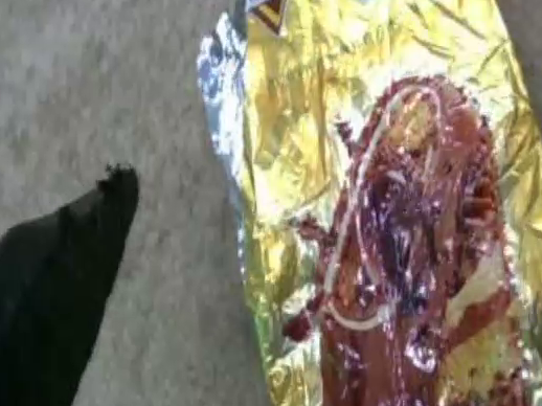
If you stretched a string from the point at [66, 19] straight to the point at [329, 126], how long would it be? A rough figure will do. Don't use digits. ten centimetres
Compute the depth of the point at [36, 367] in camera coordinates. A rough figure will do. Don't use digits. eight centimetres
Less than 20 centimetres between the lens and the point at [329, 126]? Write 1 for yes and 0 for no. 1
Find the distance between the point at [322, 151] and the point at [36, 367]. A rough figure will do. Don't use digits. seven centimetres
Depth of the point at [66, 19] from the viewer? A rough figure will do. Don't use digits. seventeen centimetres
